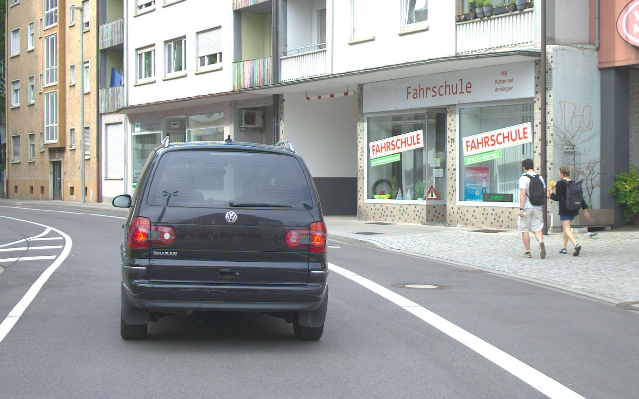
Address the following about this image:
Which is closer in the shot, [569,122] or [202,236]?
[202,236]

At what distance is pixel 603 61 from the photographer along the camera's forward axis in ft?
82.2

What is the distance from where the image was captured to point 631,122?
24876 mm

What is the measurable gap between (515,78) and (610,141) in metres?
2.57

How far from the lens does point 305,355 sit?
9166mm

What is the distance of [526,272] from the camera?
689 inches

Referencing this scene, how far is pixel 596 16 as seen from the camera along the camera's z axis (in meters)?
25.2

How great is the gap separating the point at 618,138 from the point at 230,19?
1808 cm

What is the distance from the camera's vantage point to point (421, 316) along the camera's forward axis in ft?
38.8

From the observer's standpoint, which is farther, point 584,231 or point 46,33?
point 46,33

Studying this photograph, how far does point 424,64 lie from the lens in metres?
27.4

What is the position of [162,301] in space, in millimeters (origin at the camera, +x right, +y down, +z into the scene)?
(-1176, 801, 8681)

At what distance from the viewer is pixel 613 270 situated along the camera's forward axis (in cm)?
1736

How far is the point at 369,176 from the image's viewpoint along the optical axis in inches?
1240

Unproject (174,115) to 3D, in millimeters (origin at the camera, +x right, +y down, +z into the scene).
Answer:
(-5502, -3043, 43863)

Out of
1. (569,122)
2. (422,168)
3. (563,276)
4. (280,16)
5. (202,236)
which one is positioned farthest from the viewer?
(280,16)

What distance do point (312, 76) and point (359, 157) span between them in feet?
17.7

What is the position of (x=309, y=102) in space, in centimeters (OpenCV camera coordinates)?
(-26, -288, 3543)

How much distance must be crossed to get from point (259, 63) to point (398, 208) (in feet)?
30.6

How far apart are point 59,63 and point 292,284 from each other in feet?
163

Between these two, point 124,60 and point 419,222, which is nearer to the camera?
point 419,222

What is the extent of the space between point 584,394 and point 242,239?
9.12 ft

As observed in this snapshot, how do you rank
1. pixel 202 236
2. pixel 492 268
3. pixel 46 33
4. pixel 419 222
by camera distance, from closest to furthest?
pixel 202 236 < pixel 492 268 < pixel 419 222 < pixel 46 33
